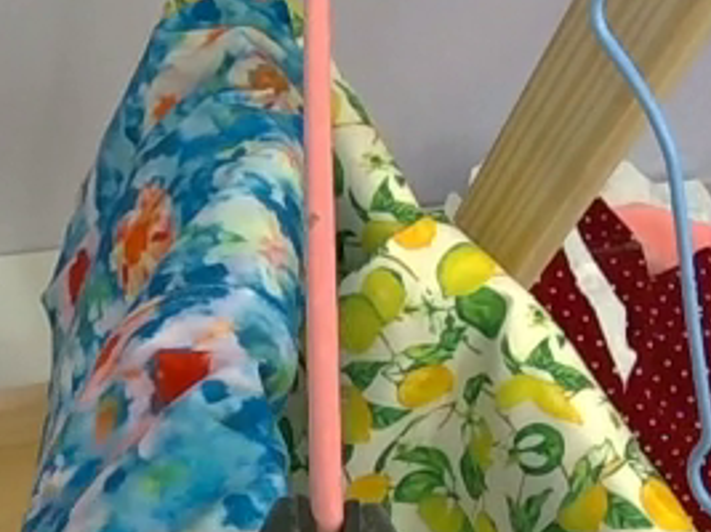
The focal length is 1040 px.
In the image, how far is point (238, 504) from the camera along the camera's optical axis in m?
0.22

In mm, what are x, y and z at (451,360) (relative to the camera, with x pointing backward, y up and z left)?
(-380, -35, -35)

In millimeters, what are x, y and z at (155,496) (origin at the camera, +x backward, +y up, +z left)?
(-224, -51, 44)

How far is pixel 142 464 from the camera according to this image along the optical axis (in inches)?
9.10

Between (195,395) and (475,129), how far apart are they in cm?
63.0

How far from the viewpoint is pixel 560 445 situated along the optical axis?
1.166 feet

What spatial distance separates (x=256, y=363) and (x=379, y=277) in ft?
0.42

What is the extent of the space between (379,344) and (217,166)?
10.0 centimetres

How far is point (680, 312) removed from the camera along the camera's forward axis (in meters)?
0.66

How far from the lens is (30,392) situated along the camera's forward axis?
2.171ft

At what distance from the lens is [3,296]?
29.60 inches

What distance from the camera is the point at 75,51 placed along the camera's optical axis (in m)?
0.65

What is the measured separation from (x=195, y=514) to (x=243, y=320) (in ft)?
0.21

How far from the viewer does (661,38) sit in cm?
33.2

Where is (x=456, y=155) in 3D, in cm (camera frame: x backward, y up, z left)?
(-86.7, 8.8, -8.3)

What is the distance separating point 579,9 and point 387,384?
0.15 meters

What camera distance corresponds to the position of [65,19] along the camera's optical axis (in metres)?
0.63

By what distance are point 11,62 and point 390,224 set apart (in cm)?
35.2
